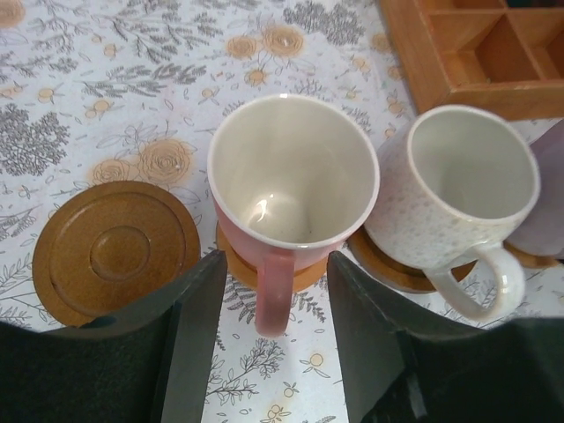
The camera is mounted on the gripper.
Q1. Which of the dark brown coaster at x=404, y=278 and the pink cup at x=294, y=175 is closer to the fingertips?
A1. pink cup

Q2. does the gripper need to shift left to line up with the tan coaster at x=122, y=238
Reply YES or NO.
A2. YES

Q3. how far do I still have to push forward to be even with the tan coaster at x=122, y=238
Use centimetres.
A3. 6.1

